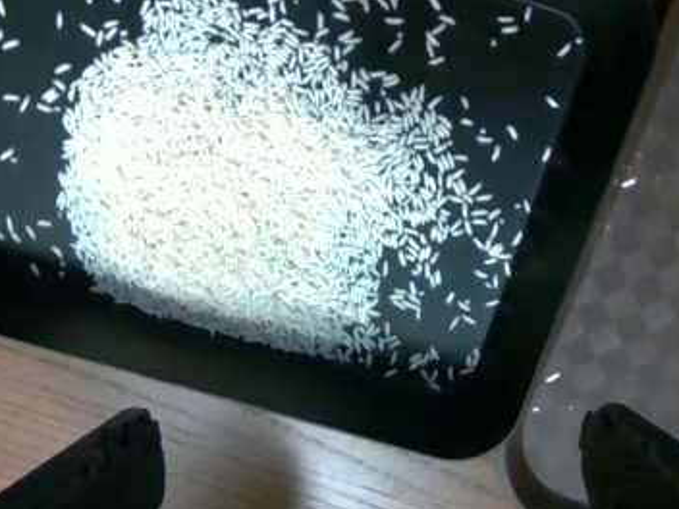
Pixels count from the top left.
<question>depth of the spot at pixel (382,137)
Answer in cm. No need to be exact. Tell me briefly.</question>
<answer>It's roughly 25 centimetres from the lens.</answer>
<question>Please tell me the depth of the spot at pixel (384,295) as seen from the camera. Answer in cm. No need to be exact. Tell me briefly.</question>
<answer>The depth is 27 centimetres.</answer>
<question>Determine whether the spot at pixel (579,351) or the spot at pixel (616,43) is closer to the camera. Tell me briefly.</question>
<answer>The spot at pixel (616,43) is the nearer one.</answer>
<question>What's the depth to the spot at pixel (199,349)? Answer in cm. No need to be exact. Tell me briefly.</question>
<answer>It's about 26 centimetres away.</answer>
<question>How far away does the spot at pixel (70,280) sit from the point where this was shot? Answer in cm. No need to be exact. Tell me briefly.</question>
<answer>Close to 27 centimetres.</answer>
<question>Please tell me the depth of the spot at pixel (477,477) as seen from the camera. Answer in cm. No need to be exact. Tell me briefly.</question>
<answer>Maybe 29 centimetres.</answer>
